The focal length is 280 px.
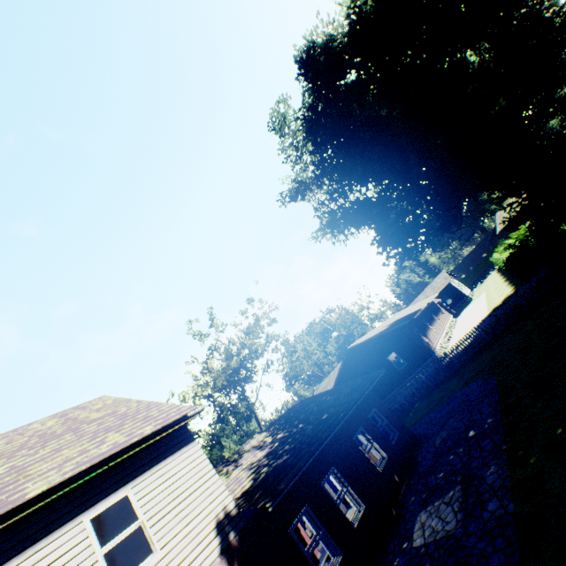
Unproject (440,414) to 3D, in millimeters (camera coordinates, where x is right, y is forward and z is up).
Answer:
(8306, 14891, -6910)

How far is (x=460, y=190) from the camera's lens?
922 inches

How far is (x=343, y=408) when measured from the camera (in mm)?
12211

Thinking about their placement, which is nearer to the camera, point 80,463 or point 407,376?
point 80,463

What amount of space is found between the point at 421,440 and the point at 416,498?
15.2ft

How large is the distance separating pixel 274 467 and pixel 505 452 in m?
6.91

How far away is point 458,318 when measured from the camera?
41.7 meters

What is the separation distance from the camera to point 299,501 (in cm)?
897

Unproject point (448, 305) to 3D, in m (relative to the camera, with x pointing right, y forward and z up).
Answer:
(28.55, 48.72, -3.88)

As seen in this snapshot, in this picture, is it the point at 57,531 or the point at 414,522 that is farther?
the point at 414,522

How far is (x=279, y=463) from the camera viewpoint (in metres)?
9.59

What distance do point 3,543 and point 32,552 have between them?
537 millimetres

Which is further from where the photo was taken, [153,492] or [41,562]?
[153,492]

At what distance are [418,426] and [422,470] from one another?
5.38m

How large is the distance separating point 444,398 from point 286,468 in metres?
12.1

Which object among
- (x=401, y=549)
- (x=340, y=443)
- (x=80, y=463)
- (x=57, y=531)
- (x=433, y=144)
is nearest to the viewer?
(x=57, y=531)

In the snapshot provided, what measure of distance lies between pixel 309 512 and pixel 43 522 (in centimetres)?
688

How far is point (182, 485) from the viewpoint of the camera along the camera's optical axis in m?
7.70

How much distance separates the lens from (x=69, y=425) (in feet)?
32.8

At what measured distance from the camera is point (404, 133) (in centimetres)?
2314

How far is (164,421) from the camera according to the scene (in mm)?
8688

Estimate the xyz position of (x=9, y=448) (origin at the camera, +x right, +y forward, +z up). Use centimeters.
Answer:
(-859, 888, -520)

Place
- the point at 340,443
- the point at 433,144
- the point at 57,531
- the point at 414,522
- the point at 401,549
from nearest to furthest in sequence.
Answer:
the point at 57,531, the point at 401,549, the point at 414,522, the point at 340,443, the point at 433,144
